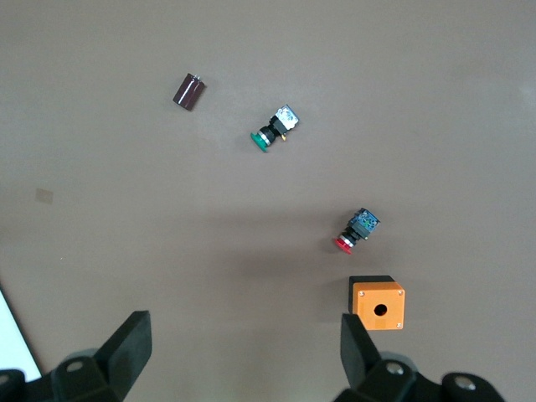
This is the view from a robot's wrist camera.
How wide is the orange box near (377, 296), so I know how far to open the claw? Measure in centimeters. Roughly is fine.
~9 centimeters
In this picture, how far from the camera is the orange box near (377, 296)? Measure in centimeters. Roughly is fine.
~53 centimeters
